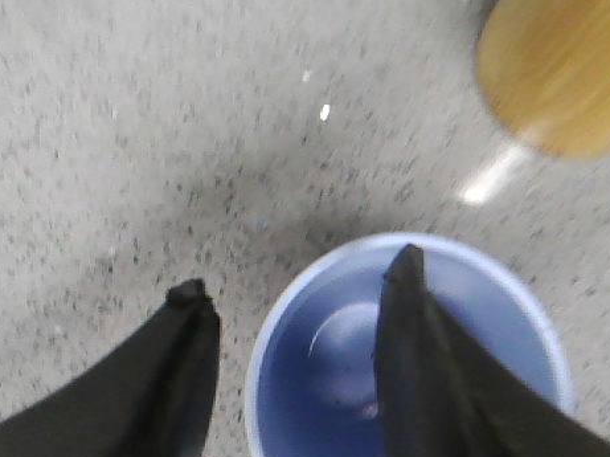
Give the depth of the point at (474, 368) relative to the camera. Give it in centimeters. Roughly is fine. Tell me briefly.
Looking through the camera, the point at (474, 368) is about 9 cm away.
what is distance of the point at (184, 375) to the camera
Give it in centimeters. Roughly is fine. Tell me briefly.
In this image, the depth of the point at (184, 375) is roughly 10 cm.
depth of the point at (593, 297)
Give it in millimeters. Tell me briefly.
Looking through the camera, the point at (593, 297) is about 265 mm away.
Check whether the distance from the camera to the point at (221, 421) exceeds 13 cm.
yep
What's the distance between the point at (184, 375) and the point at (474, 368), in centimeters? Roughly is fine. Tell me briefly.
The point at (184, 375) and the point at (474, 368) sit about 4 cm from each other.
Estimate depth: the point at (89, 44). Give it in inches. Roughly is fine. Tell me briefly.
From the viewpoint of this photo, the point at (89, 44) is 11 in away.
